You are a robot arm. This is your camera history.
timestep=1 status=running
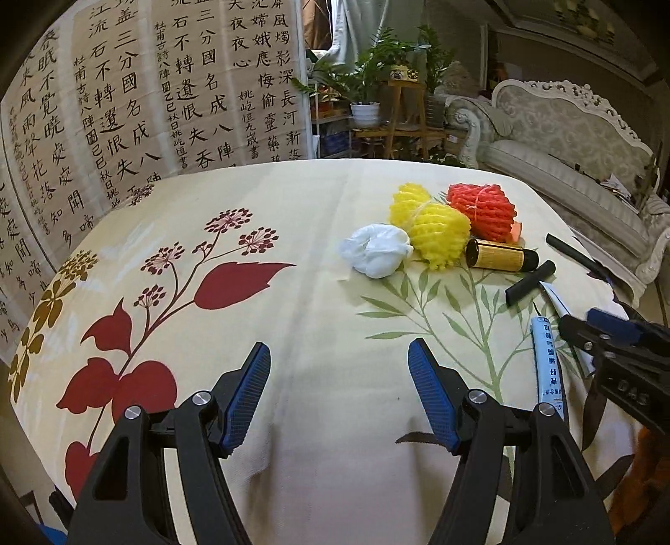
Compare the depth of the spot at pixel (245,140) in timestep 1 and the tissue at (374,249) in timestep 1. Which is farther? spot at pixel (245,140) in timestep 1
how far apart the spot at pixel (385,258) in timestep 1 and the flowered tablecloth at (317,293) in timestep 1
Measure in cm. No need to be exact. 5
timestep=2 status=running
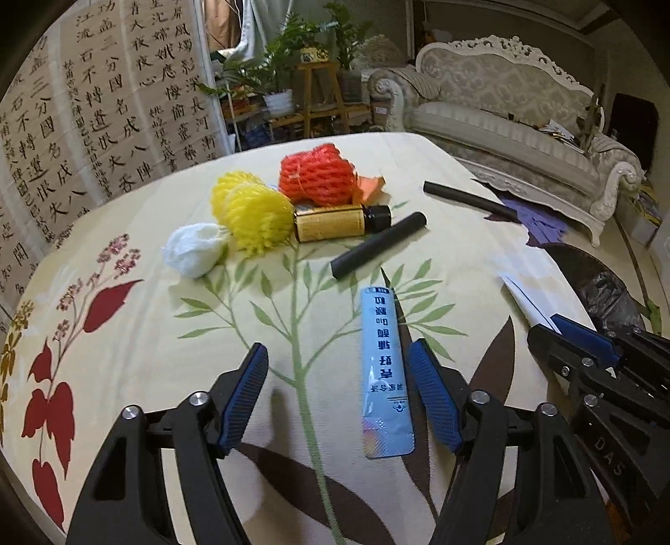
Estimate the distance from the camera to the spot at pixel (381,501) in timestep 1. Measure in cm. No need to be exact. 9
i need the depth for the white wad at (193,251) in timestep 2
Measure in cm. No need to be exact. 16
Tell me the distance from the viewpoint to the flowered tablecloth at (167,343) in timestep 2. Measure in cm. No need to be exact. 14
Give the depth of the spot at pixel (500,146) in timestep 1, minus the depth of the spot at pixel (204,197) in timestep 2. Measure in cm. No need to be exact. 95
